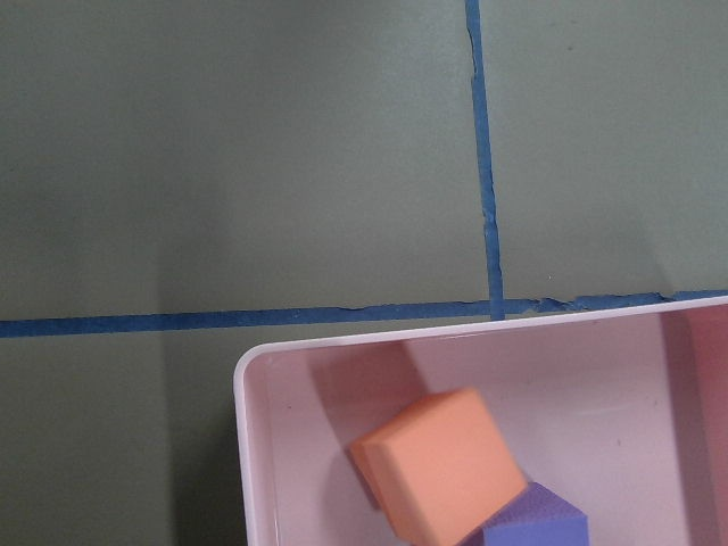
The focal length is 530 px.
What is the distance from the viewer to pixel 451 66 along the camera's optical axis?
0.374m

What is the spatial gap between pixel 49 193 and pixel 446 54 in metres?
0.277

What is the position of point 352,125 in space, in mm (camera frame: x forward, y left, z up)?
(358, 8, 102)

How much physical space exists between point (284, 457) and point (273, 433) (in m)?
0.016

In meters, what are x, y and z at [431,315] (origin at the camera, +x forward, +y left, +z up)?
(0.354, -0.045, -0.026)

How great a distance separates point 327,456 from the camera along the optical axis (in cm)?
33.3

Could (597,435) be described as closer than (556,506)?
No

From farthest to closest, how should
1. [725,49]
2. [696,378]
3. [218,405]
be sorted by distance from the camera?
[725,49], [696,378], [218,405]

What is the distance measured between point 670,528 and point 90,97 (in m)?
0.482

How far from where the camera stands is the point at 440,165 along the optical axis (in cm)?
36.6

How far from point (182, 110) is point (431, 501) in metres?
0.278

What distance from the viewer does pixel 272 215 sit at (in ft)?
1.126

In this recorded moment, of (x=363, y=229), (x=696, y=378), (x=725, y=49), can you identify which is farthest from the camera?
(x=725, y=49)

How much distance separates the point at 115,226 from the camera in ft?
1.070

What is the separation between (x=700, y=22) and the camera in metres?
0.414

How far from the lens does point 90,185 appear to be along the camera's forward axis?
0.326m

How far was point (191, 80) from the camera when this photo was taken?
0.343m

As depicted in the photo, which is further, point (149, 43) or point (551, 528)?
point (149, 43)

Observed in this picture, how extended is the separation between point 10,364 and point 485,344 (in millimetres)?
293

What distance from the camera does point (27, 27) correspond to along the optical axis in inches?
12.94

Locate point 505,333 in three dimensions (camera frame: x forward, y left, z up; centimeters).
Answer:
(36.0, -9.6, -3.9)

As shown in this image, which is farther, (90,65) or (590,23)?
(590,23)

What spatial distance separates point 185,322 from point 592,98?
0.328 metres
